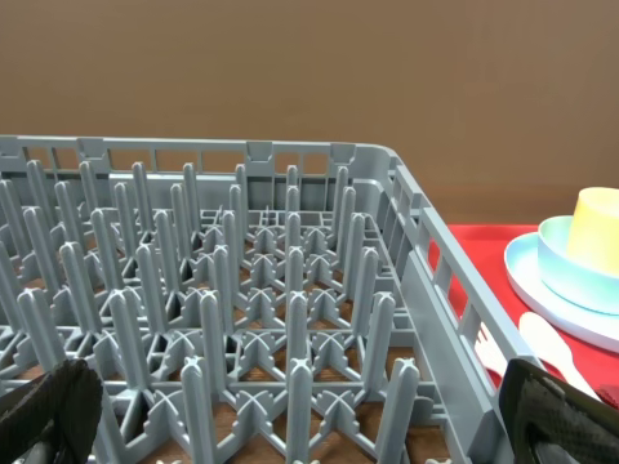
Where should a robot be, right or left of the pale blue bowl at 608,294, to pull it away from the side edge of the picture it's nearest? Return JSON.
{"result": "left"}

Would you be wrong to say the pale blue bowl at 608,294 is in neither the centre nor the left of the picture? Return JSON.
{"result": "no"}

